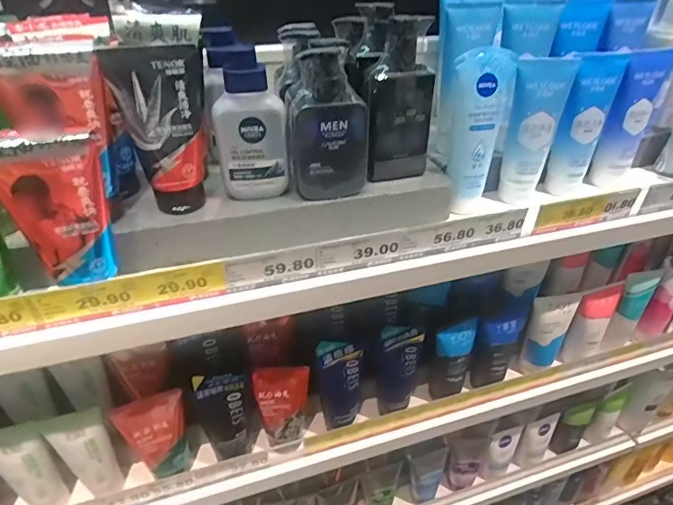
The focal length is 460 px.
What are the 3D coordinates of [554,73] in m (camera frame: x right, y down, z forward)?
(0.220, -0.180, 0.459)

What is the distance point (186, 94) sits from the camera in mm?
401

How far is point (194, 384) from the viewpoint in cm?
51.6

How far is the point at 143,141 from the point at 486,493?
0.87m

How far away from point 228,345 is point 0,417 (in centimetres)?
25.8

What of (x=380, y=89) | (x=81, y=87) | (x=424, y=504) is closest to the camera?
(x=81, y=87)

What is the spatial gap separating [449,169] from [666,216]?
0.26 m

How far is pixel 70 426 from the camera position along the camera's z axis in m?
0.50

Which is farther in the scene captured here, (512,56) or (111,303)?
(512,56)

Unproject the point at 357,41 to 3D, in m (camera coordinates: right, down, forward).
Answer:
(0.024, -0.240, 0.526)

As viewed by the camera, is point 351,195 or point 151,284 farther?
point 351,195

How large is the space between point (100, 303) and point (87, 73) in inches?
7.28

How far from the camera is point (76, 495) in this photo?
55.4 cm

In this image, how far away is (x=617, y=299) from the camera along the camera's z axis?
2.145ft

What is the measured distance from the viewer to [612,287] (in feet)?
2.10

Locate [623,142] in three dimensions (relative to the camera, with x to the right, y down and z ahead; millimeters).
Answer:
(335, -129, 530)

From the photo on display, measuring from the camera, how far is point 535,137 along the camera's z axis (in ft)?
1.62

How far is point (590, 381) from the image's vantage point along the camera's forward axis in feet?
2.37

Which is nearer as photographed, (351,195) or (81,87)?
(81,87)

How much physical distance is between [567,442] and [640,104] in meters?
0.65

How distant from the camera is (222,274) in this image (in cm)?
40.8

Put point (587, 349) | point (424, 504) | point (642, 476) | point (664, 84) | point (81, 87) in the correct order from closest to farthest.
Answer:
1. point (81, 87)
2. point (664, 84)
3. point (587, 349)
4. point (424, 504)
5. point (642, 476)

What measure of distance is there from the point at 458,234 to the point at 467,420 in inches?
13.30
